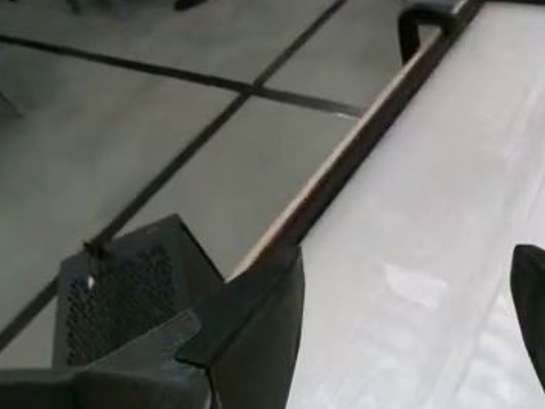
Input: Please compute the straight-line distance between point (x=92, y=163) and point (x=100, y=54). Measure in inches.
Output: 43.3 inches
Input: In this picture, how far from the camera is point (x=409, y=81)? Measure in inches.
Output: 24.8 inches
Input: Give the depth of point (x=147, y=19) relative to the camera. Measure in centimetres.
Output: 323.4 centimetres
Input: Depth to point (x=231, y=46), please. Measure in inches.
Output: 105.2 inches
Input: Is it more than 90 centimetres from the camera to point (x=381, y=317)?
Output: No
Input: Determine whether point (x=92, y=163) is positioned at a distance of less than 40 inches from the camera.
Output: No
